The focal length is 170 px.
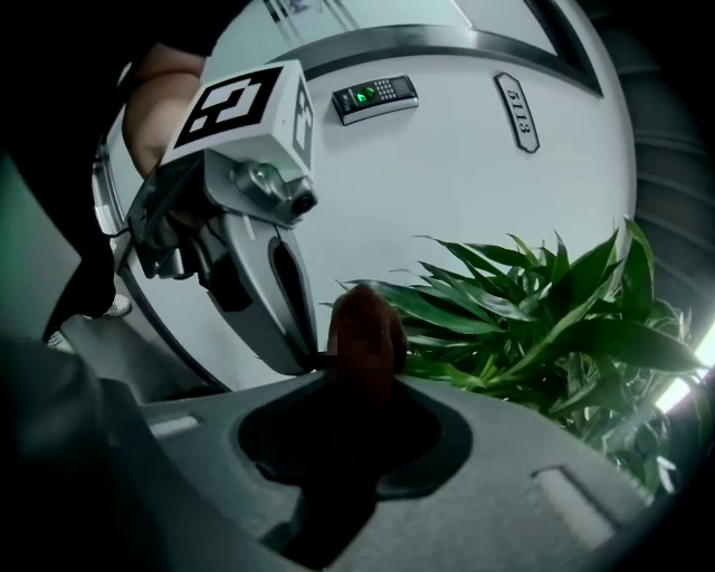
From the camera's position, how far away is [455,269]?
457 millimetres

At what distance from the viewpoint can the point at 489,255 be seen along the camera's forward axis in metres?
0.277

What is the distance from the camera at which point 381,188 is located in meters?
0.371

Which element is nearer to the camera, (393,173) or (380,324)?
(380,324)

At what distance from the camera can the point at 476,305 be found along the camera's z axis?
0.171m

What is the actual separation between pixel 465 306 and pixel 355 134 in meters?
0.424

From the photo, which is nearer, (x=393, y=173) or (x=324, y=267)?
(x=393, y=173)

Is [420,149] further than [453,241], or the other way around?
[453,241]

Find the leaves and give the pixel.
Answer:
(535, 302)

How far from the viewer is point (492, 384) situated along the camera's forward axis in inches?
6.46

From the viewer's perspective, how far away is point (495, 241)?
0.417m

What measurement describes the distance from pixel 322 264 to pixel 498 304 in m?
0.402

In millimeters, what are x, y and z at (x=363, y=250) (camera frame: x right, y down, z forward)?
(11, -92, 439)

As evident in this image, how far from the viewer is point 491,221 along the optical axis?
1.295ft

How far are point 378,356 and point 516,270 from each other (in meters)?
0.366

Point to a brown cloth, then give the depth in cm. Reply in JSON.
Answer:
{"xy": [364, 323], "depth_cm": 9.2}

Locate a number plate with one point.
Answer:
[518,111]

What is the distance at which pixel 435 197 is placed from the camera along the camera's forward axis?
376 mm

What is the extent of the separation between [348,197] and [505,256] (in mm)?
368

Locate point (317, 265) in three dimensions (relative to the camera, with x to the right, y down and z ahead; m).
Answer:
(-0.115, -0.056, 0.457)
